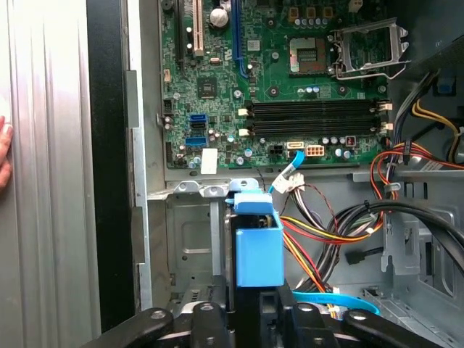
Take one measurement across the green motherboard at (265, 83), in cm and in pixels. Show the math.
Actual size ≈ 24.0 cm
Edge pixels: (163, 84), (386, 82)
Apparent size = √((386 - 163)² + (84 - 82)²) = 223 px
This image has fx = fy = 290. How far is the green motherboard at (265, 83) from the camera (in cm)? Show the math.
Depth = focal length × actual size / apparent size = 290 × 24.0 / 223 = 31.2 cm
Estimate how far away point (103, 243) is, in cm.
15.3
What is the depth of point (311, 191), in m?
0.32
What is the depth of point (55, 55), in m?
0.32
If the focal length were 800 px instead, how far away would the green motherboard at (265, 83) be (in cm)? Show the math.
Depth = focal length × actual size / apparent size = 800 × 24.0 / 223 = 86.1 cm
